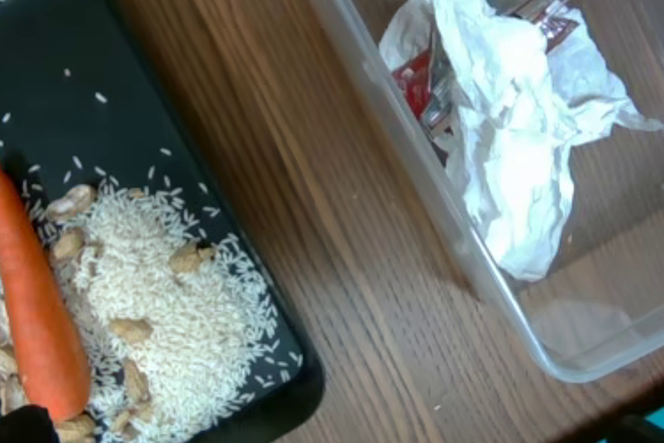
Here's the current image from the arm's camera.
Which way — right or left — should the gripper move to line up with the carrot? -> Left
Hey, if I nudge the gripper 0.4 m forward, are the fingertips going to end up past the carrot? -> Yes
